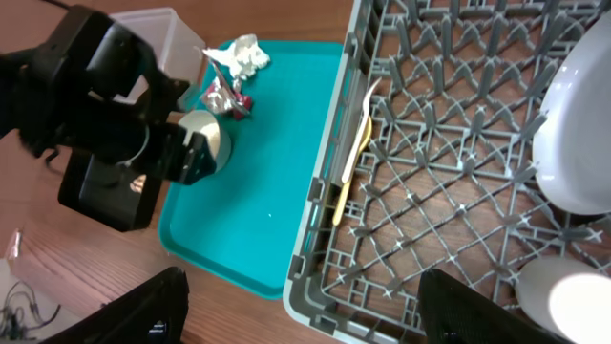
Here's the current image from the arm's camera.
The point at (418, 189) lies at roughly 41 cm from the camera.
Along the camera's viewing axis, the point at (522, 124) is 37 cm out.
Along the camera's viewing axis, the point at (534, 309) is 28 cm out.
